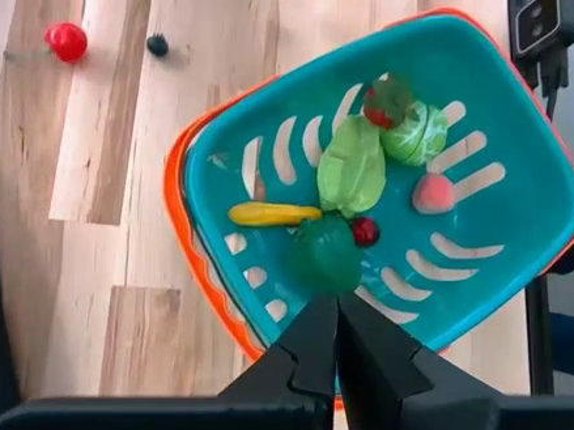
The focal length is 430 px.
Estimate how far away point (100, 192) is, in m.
0.284
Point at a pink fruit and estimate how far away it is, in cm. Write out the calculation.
Pixel: (433, 198)
Endpoints: (413, 194), (454, 194)
Apparent size = 454 - 413 = 41 px
Actual size ≈ 2.9 cm
Depth = focal length * actual size / apparent size = 430 * 2.9 / 41 = 30.4 cm
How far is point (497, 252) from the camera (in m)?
0.283
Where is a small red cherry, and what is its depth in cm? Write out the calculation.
Pixel: (67, 39)
Endpoints: (53, 53), (79, 28)
Apparent size = sqrt((79 - 53)^2 + (53 - 28)^2) = 36 px
Actual size ≈ 2.5 cm
Depth = focal length * actual size / apparent size = 430 * 2.5 / 36 = 29.9 cm
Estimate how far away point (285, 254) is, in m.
0.304
